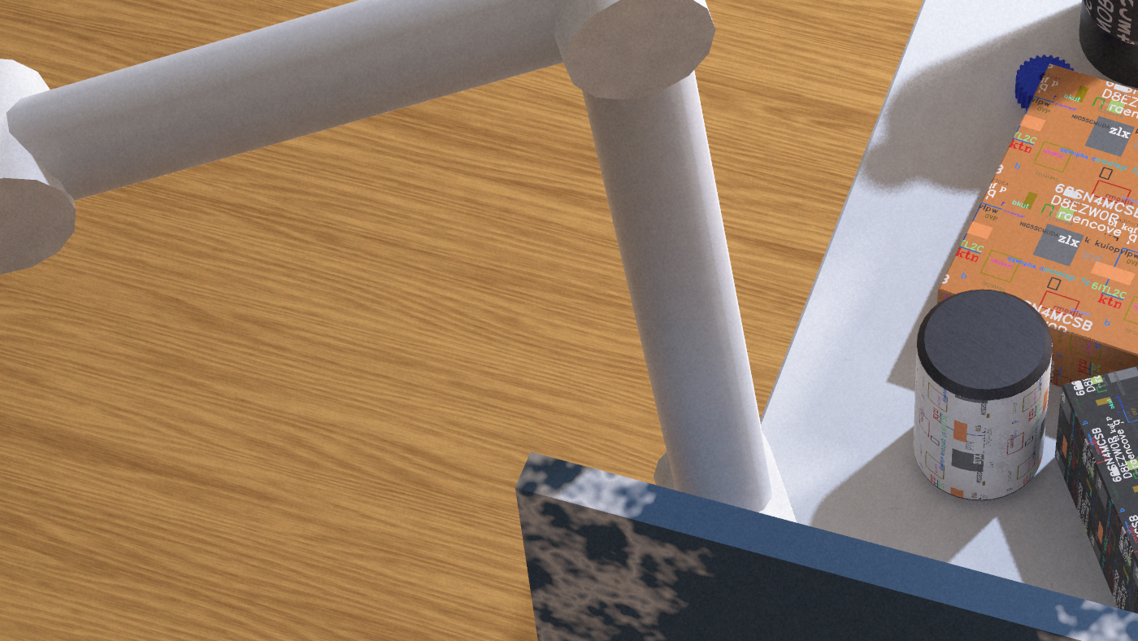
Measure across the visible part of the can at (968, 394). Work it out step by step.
Real size ≈ 7.2 cm
Opposite edges: (915, 392), (1048, 397)
Apparent size = sqrt((1048 - 915)^2 + (397 - 392)^2) = 133 px
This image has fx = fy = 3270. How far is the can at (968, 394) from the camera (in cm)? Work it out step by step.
Distance from the camera = focal length * real size / apparent size = 3270 * 7.2 / 133 = 177.0 cm
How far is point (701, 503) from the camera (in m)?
1.444
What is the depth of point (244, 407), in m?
2.728
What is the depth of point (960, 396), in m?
1.779
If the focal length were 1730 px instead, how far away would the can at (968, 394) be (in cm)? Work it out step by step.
Distance from the camera = focal length * real size / apparent size = 1730 * 7.2 / 133 = 93.7 cm
